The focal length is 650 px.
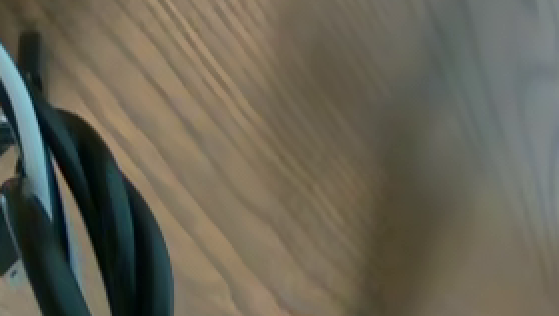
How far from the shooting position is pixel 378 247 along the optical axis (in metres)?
0.46

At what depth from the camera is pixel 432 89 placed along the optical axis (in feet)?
1.42

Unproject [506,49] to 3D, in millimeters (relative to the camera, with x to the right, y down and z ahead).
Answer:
(148, -74, 475)

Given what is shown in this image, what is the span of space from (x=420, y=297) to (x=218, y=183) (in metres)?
0.25

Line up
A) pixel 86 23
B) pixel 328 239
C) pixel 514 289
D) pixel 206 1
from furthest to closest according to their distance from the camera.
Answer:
pixel 514 289
pixel 328 239
pixel 206 1
pixel 86 23

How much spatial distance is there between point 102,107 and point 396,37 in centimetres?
18.9

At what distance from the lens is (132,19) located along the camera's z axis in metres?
0.27

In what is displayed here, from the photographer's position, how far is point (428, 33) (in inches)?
16.10

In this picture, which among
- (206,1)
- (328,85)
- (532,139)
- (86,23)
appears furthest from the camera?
(532,139)

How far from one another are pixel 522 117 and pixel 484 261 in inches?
4.99

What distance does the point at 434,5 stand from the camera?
0.40 m

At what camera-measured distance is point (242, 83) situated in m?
0.32

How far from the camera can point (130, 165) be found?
0.29 m

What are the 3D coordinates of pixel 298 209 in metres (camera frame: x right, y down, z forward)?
(0.009, 0.030, 0.390)

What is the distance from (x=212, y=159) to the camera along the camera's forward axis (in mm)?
329

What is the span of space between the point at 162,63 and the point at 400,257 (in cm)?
26.6

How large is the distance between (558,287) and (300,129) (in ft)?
1.49

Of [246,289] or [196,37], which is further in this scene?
[246,289]

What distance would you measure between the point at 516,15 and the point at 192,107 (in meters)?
0.26

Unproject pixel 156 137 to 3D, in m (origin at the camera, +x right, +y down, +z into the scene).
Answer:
(-0.058, -0.010, 0.299)

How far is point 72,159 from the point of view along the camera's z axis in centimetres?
9.8

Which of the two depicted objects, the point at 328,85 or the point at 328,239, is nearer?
the point at 328,85
